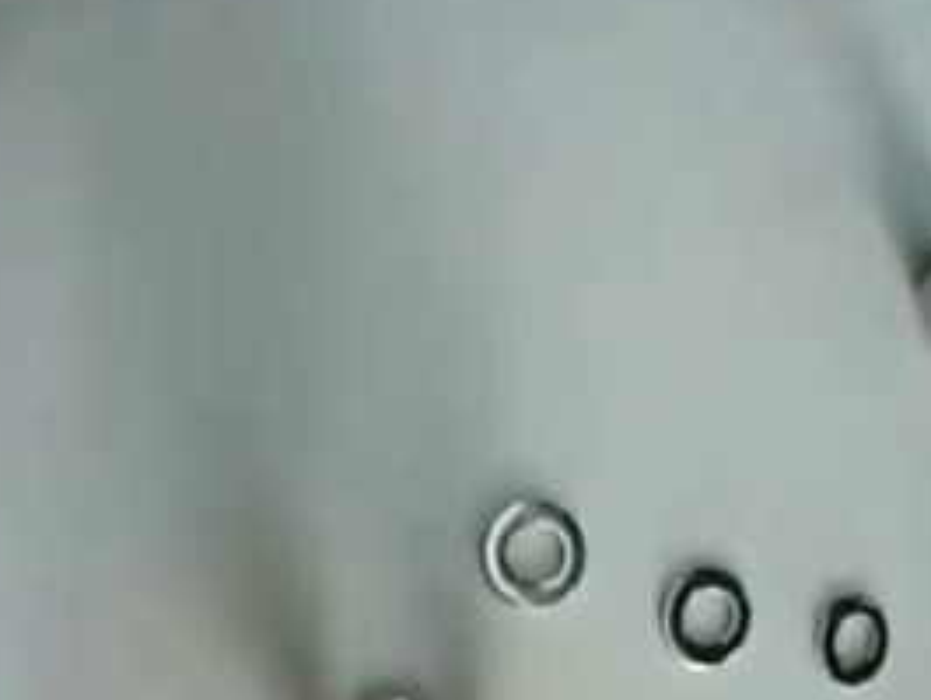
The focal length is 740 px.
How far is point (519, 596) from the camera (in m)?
0.131
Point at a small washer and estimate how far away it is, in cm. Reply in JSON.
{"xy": [526, 519], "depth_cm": 13.6}
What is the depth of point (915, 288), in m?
0.149
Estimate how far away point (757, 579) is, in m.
0.131
